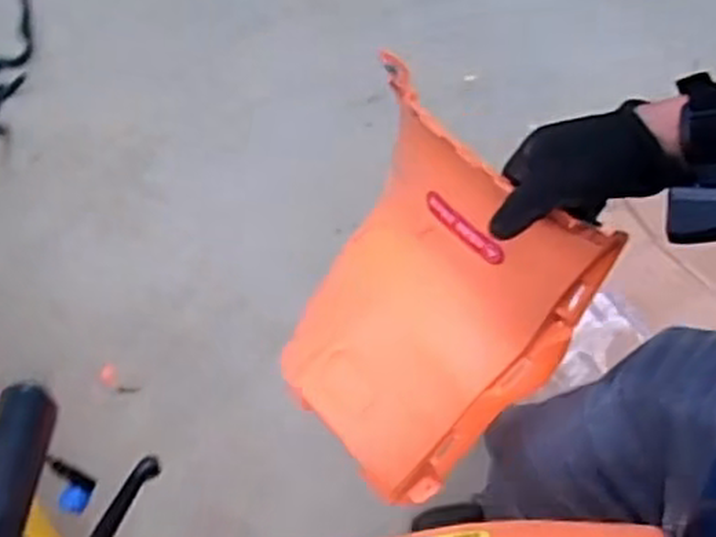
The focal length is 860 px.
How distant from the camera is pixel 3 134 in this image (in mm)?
1815

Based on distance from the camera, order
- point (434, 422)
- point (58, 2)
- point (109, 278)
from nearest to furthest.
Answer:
1. point (434, 422)
2. point (109, 278)
3. point (58, 2)

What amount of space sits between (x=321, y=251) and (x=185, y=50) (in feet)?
1.89

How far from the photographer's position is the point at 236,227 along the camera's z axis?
1692mm

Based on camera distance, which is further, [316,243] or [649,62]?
[649,62]

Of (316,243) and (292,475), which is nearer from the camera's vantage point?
(292,475)

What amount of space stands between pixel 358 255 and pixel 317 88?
43.63 inches

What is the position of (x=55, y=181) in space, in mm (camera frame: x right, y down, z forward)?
(-596, -173, 1717)

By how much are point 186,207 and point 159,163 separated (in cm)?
12.6

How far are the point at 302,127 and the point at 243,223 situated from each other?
26.3cm

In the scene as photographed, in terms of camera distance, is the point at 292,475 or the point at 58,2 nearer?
the point at 292,475

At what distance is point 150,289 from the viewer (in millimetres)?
1632

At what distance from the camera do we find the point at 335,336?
2.580 feet

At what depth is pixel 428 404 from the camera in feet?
2.38

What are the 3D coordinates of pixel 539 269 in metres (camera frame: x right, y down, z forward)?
(0.145, 0.001, 0.682)

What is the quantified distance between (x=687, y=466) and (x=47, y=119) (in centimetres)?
154.0

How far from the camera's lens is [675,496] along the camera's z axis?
623 millimetres

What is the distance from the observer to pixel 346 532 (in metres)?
1.47

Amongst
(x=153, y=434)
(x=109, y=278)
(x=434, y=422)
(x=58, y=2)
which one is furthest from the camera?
(x=58, y=2)

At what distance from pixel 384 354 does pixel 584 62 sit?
138.6 cm

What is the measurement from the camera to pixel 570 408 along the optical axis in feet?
2.52

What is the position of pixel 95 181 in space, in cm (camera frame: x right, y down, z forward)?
(-52.3, -17.5, 173.3)

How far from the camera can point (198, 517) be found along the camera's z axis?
1397mm
